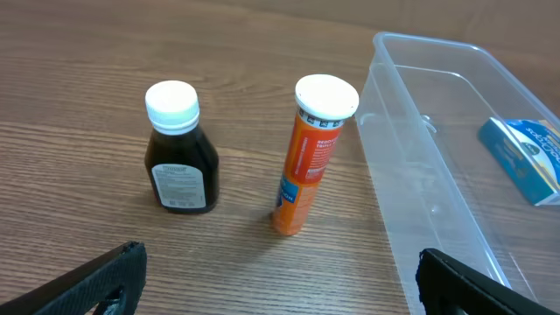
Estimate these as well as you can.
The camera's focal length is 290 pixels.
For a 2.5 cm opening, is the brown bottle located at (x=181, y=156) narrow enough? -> No.
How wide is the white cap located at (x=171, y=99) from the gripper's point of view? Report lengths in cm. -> 2.9 cm.
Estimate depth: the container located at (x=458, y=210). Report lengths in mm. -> 163 mm.
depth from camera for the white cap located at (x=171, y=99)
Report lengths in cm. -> 16.5 cm.
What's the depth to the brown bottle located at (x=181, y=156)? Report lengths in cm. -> 18.6 cm.
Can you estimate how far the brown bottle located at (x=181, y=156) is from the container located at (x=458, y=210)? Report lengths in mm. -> 172 mm.
